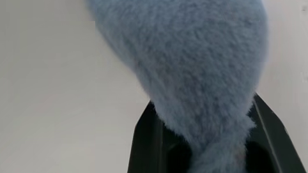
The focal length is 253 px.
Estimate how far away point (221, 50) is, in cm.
6.2
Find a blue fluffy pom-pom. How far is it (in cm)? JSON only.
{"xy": [183, 45], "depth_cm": 6.2}
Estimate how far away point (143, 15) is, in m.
0.066
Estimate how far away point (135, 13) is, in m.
0.066
